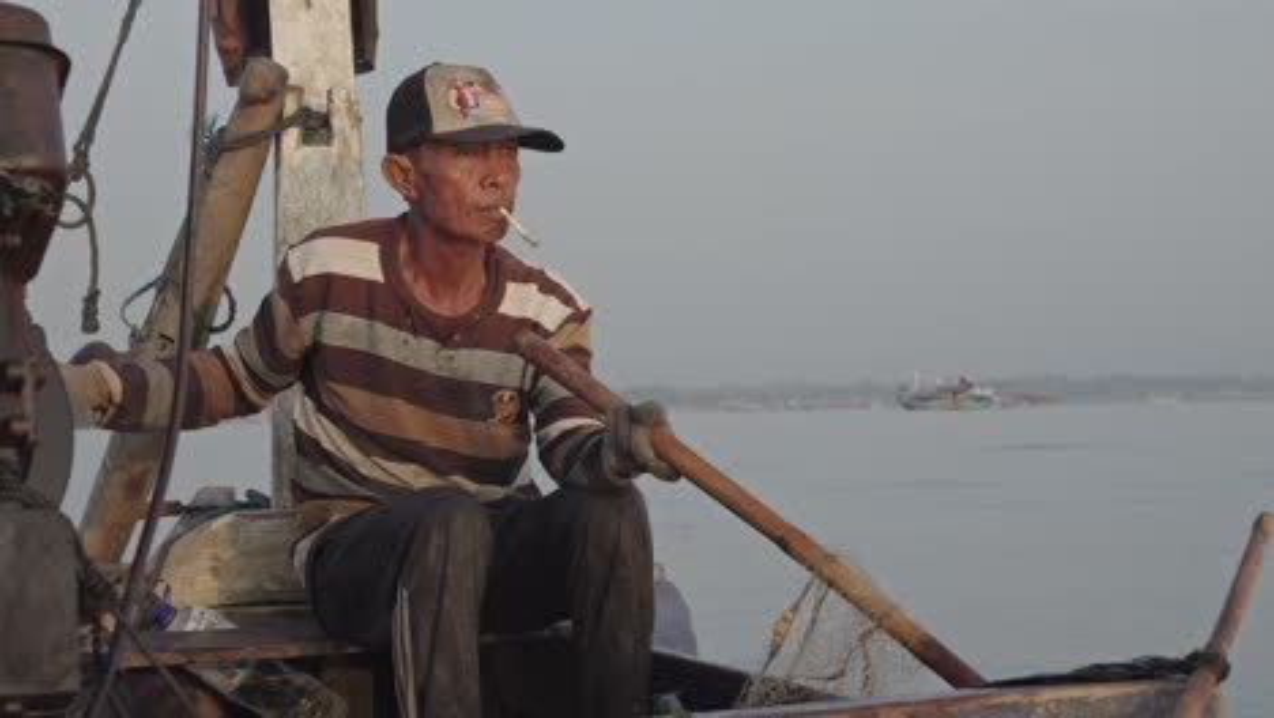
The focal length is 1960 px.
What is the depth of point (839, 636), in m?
3.160
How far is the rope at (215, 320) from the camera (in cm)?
491.4
